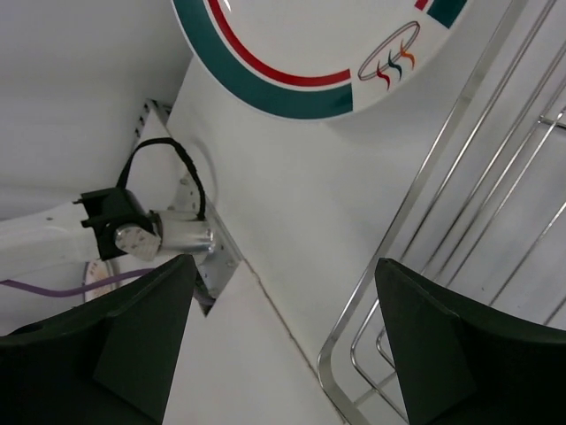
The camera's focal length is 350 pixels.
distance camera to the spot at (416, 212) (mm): 302
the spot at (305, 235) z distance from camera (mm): 391
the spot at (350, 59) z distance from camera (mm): 209
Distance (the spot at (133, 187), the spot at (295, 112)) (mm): 606
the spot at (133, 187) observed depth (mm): 726
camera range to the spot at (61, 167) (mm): 734
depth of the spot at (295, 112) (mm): 218
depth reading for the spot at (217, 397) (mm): 496
